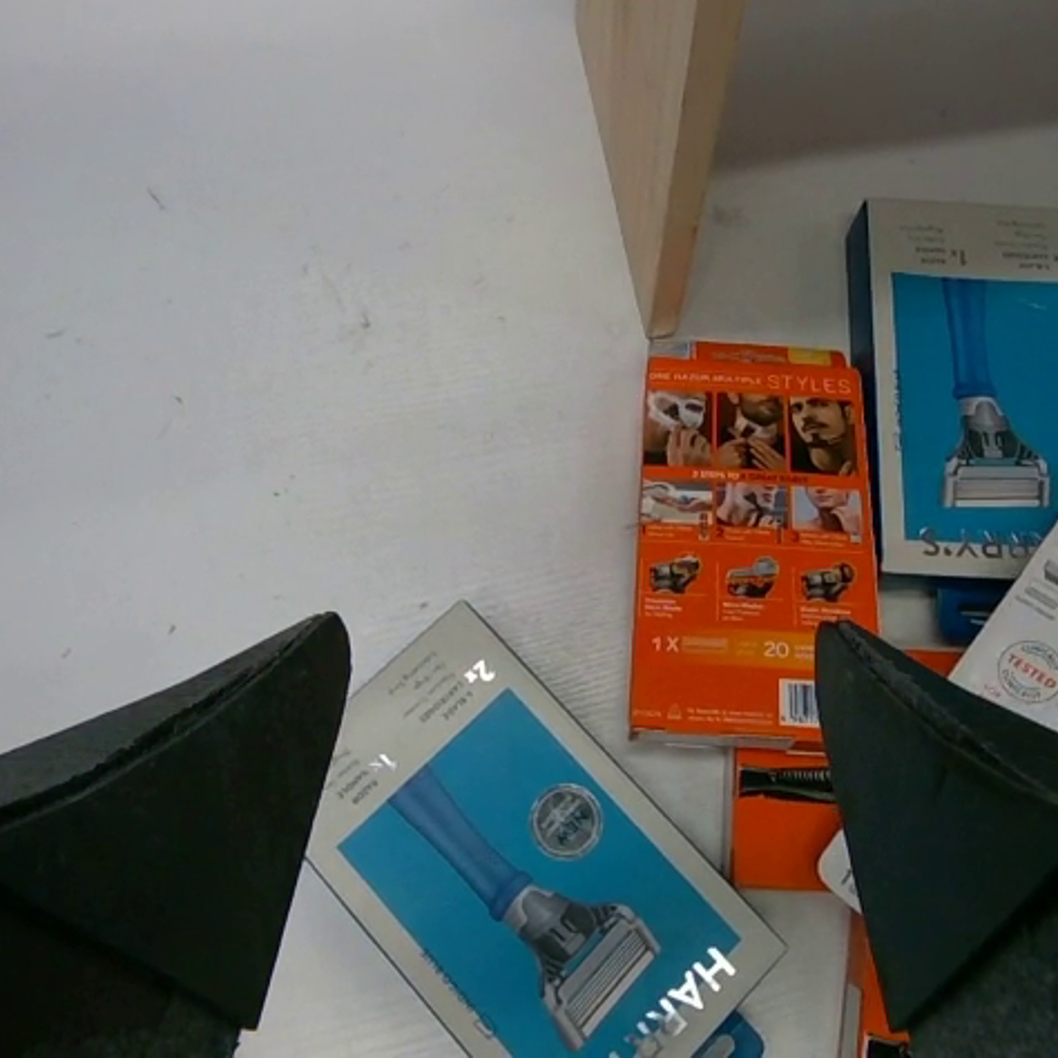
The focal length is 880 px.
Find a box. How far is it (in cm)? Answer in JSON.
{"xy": [536, 900], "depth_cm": 33.4}
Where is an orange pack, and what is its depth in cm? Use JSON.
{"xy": [755, 512], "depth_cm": 37.2}
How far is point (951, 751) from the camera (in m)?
0.090
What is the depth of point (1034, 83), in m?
0.485
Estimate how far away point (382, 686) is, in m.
0.353
